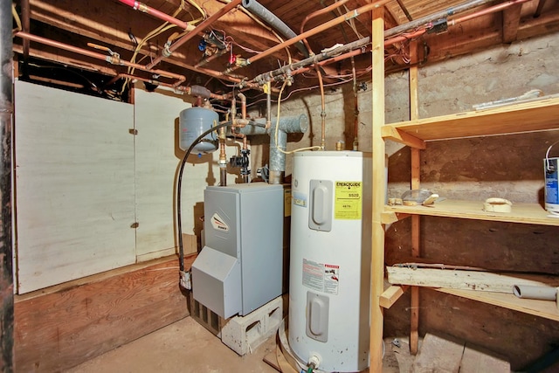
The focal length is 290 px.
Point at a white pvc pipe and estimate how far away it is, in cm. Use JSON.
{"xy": [535, 292], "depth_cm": 123.6}
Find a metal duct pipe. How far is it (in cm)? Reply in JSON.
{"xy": [281, 141], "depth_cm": 216.2}
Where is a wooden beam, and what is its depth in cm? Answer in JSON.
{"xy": [415, 217], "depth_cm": 173.0}
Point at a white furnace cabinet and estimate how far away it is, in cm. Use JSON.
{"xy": [239, 249], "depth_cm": 172.3}
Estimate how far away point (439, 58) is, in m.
1.680
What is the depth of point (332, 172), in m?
1.464
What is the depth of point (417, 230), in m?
1.737
